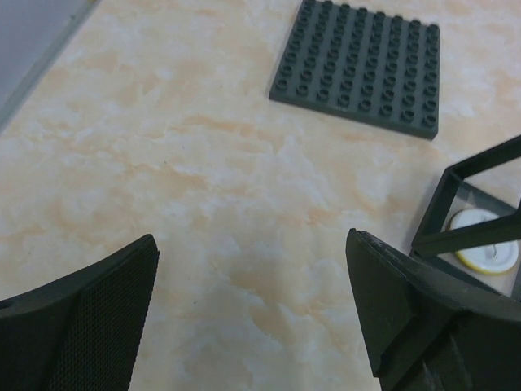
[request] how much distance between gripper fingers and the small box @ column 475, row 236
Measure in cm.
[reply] 10.9 cm
